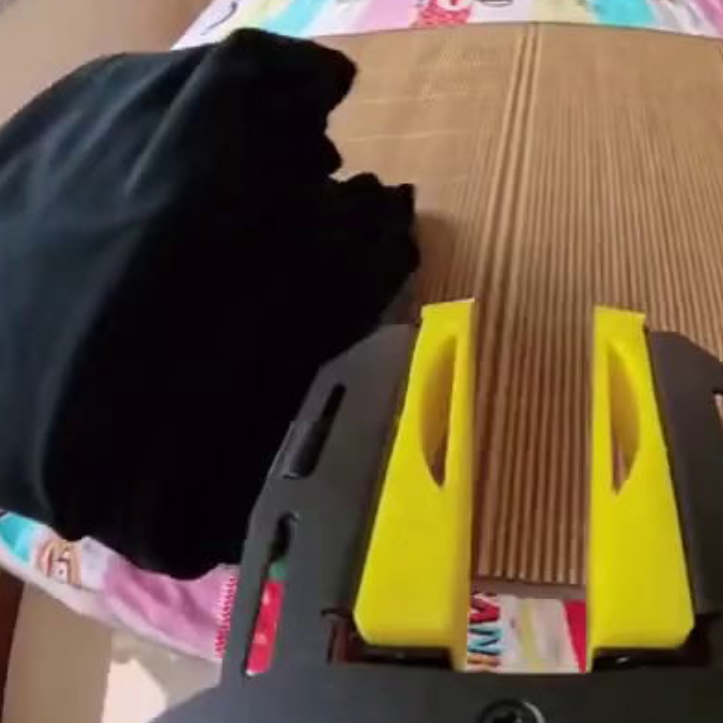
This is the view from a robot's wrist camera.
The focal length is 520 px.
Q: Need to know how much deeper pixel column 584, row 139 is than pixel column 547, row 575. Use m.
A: Roughly 0.235 m farther from the camera.
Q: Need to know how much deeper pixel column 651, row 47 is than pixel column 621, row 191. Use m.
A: Roughly 0.153 m farther from the camera.
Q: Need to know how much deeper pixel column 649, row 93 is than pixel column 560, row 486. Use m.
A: Roughly 0.229 m farther from the camera.
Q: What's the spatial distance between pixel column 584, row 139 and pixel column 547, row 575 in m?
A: Straight line: 0.524 m.
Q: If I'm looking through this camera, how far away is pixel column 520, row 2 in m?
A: It's 0.854 m away.
